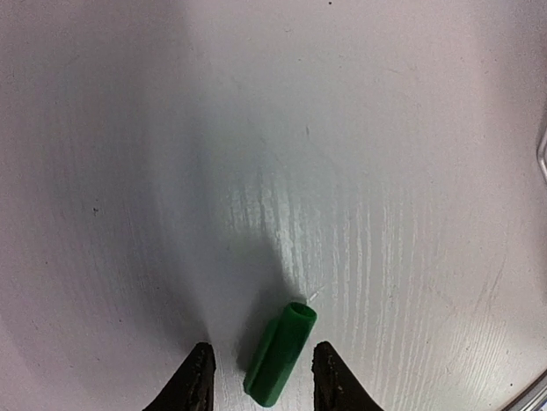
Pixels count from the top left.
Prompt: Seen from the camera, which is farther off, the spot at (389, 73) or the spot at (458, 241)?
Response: spot at (458, 241)

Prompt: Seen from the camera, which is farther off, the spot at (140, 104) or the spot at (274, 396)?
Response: spot at (274, 396)

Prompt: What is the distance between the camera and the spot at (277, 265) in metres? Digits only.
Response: 0.095

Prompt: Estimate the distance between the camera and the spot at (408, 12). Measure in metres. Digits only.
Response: 0.088

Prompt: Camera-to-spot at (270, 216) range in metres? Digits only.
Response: 0.091

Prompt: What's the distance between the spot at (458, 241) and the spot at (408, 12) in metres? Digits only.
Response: 0.096

